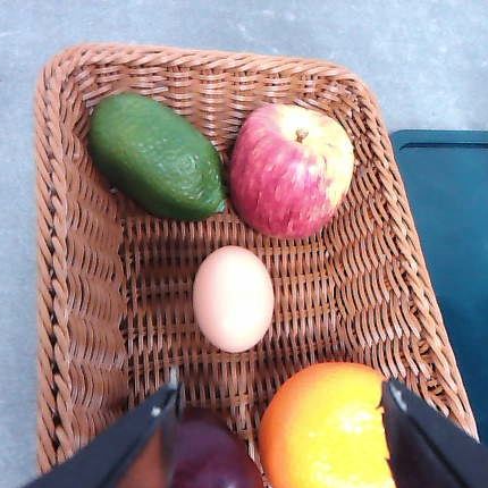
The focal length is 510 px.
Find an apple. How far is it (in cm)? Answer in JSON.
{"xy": [291, 169], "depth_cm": 26.9}
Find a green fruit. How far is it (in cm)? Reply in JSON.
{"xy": [150, 152], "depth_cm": 27.0}
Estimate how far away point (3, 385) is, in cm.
26.6
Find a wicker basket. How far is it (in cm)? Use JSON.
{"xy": [354, 295], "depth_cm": 31.3}
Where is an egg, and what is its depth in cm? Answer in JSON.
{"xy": [233, 295], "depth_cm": 26.5}
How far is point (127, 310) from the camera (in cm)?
28.9
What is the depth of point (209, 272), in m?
0.27
